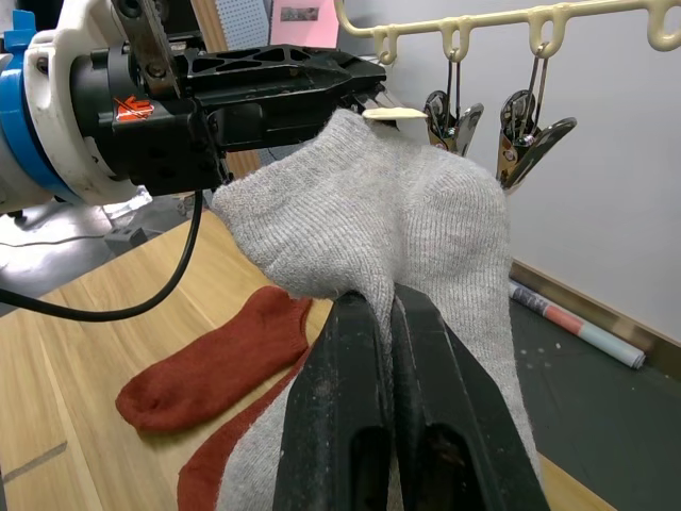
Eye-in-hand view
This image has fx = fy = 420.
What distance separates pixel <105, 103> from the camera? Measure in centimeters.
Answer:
14.4
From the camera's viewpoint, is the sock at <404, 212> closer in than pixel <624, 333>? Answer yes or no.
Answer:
Yes
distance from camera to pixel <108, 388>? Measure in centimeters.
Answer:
36.9
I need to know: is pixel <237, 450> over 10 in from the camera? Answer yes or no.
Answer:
No
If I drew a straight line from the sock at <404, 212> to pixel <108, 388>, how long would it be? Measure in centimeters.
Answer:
36.2
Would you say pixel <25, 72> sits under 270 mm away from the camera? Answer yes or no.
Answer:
Yes
